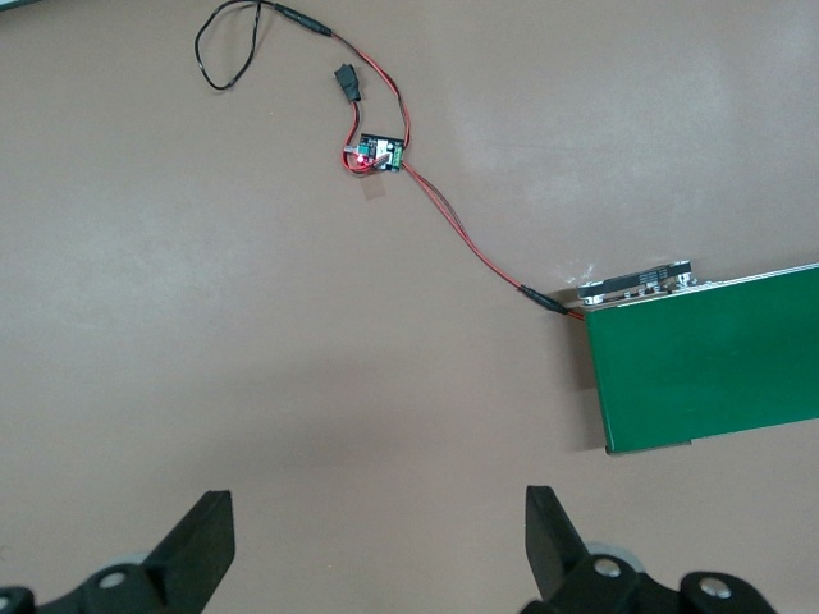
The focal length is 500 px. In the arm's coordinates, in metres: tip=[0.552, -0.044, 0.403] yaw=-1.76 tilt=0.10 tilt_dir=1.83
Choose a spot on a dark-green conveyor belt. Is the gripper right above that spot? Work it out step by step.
Dark-green conveyor belt: at (704, 371)
Where the gripper would land: (437, 319)
Gap right in the picture ≈ 0.264 m
Gap up in the picture ≈ -0.043 m
Picture right, in the arm's axes = (cos(yaw), sin(yaw)) = (cos(-1.76), sin(-1.76)) = (-0.188, -0.982)
Picture up, in the arm's axes = (-sin(yaw), cos(yaw)) = (0.982, -0.188)
Move = gap right × picture right + gap up × picture up = 0.264 × (-0.188, -0.982) + (-0.043) × (0.982, -0.188) = (-0.092, -0.251) m
Target = tip + move = (0.552, -0.044) + (-0.092, -0.251) = (0.460, -0.295) m
Distance to move = √((-0.092)² + (-0.251)²) = 0.267 m
Lined up (within 0.02 m)? 0.267 ≥ 0.02, so no
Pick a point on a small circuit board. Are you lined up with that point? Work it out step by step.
Small circuit board: at (379, 155)
Where the gripper would land: (437, 319)
Gap right in the picture ≈ -0.061 m
Gap up in the picture ≈ 0.183 m
Picture right, in the arm's axes = (cos(yaw), sin(yaw)) = (cos(-1.76), sin(-1.76)) = (-0.188, -0.982)
Picture up, in the arm's axes = (-sin(yaw), cos(yaw)) = (0.982, -0.188)
Move = gap right × picture right + gap up × picture up = -0.061 × (-0.188, -0.982) + 0.183 × (0.982, -0.188) = (0.191, 0.025) m
Target = tip + move = (0.552, -0.044) + (0.191, 0.025) = (0.743, -0.019) m
Distance to move = √(0.191² + 0.025²) = 0.193 m
Lined up (within 0.02 m)? 0.193 ≥ 0.02, so no
